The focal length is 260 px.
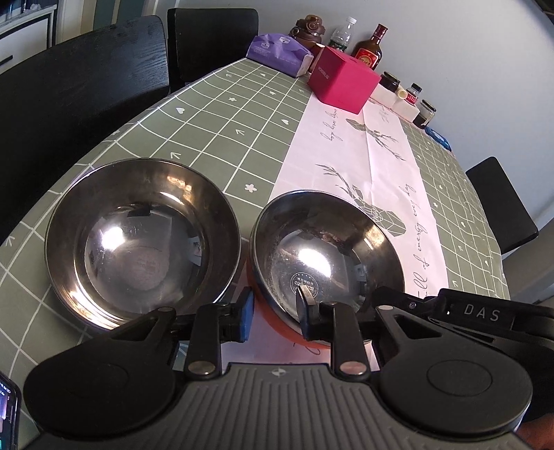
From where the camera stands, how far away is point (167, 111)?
1.039 ft

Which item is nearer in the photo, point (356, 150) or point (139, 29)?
point (139, 29)

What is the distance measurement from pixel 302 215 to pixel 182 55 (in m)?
0.42

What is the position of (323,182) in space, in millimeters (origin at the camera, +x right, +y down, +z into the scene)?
(62, -67, 344)

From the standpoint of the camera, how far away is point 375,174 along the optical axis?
0.41 meters

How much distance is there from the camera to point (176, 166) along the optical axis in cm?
17.3

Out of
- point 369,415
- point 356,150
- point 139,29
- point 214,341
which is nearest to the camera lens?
point 369,415

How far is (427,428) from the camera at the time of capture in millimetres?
35

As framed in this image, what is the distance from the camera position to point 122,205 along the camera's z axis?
0.530 ft

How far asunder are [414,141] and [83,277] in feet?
2.55

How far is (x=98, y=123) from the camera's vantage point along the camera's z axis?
0.890 feet

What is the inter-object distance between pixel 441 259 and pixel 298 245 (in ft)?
0.93

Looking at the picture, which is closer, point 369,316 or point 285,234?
point 369,316

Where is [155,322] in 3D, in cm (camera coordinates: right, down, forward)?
(-4.4, 3.3, 8.2)

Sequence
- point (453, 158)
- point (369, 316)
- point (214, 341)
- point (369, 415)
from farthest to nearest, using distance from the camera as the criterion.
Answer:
point (453, 158)
point (369, 316)
point (214, 341)
point (369, 415)

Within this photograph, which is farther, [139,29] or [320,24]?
[320,24]

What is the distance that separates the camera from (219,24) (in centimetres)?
45.8

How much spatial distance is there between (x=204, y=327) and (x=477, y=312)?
0.13 meters

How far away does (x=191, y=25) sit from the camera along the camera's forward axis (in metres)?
0.38

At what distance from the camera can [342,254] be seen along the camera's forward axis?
0.22 meters

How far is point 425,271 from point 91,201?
0.38 meters

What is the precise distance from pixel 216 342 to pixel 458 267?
0.44 meters

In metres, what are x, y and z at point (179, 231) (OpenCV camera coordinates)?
(-0.069, 0.000, 0.173)
